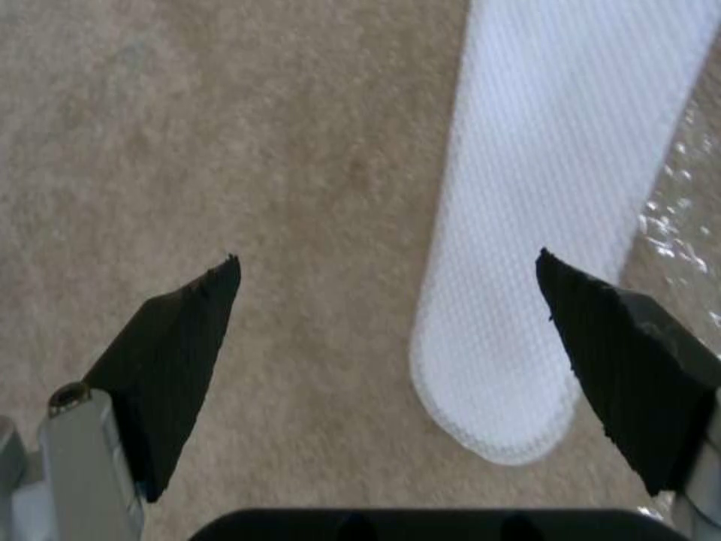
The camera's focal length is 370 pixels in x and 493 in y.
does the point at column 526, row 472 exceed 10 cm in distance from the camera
Yes.
